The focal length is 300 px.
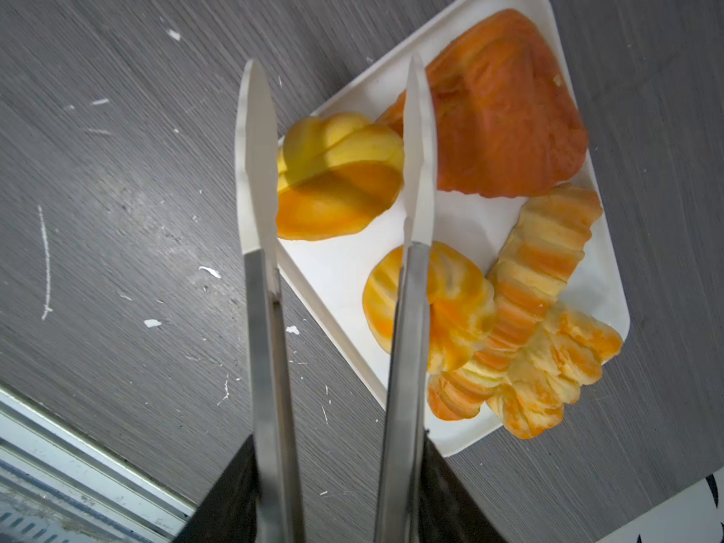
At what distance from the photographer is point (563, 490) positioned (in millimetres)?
385

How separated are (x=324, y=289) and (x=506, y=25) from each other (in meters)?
0.185

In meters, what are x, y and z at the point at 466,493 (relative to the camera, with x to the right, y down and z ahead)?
(0.023, 0.046, 0.069)

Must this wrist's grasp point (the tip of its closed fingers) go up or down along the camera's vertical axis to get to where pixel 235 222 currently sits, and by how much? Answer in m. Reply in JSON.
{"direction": "up", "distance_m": 0.083}

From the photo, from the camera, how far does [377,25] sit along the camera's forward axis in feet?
0.603

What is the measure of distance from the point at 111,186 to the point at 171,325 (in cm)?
9.8

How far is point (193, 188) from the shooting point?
0.193m

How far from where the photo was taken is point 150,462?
25.8cm

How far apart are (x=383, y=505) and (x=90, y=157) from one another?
0.234 meters

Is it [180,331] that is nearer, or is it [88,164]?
[88,164]

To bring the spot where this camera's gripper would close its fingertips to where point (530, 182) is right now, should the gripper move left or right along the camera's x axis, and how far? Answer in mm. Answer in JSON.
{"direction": "right", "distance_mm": 111}

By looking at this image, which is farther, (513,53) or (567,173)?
(567,173)

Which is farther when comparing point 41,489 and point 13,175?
point 41,489

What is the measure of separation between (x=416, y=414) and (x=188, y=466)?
29.3 centimetres

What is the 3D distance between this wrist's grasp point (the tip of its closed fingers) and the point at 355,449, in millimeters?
234

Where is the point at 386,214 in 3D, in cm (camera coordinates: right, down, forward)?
(1.6, -3.8, 22.3)

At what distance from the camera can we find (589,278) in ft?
0.907

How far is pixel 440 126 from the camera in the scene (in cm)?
17.4

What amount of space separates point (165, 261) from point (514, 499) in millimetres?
445

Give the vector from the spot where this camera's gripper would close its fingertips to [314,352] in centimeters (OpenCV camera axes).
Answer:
(-3.3, 1.3, 16.1)

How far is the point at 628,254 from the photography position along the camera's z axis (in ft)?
0.923

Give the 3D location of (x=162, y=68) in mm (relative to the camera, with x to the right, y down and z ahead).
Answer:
(-117, -111, 170)

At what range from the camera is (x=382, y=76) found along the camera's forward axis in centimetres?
19.1

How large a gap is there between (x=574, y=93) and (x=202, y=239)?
275 millimetres

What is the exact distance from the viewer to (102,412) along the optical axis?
233 mm
